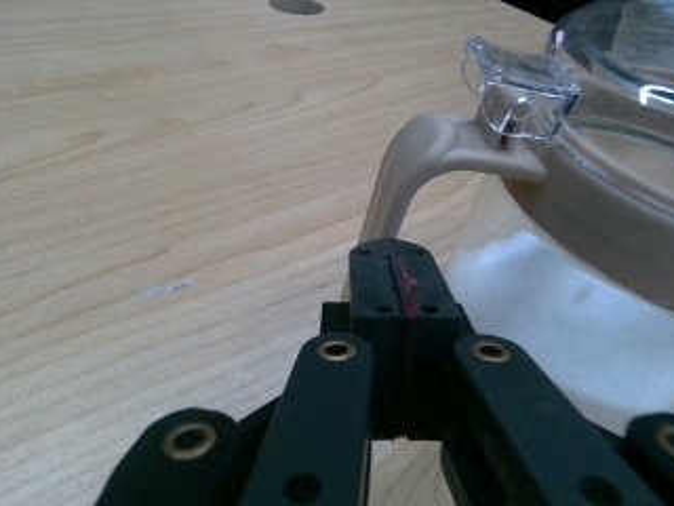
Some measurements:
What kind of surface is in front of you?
It is a light-coloured tabletop with a wood-grain pattern.

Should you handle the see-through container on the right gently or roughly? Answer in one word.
Gently

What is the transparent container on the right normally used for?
It is normally used for holding and pouring drinks such as water or tea.

20 cm: is the beige handle located at 411,169 farther than that from the camera? Answer yes or no.
No

What's the z-distance of the spot at pixel 163,275 from the camera?
Around 17 cm

Is the spot at pixel 87,146 nearer the camera than the spot at pixel 403,374, or is it the reverse?
The spot at pixel 403,374

Tell me which of the spot at pixel 93,292 and the spot at pixel 220,184 sits nearer to the lens.
The spot at pixel 93,292

